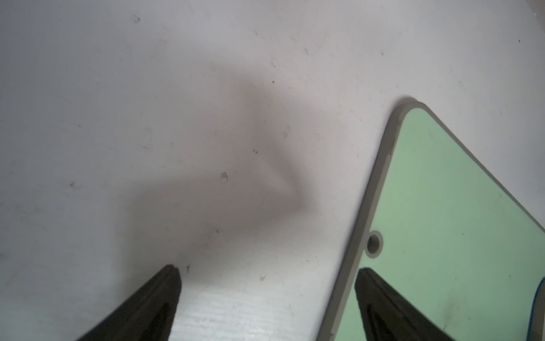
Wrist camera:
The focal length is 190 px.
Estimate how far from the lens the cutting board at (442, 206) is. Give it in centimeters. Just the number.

16.7

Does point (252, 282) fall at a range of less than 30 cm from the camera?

yes

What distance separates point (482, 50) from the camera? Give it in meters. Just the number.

0.206

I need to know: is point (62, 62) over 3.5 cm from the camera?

yes

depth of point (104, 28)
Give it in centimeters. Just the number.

8.4

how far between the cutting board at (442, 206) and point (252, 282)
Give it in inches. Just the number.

6.9

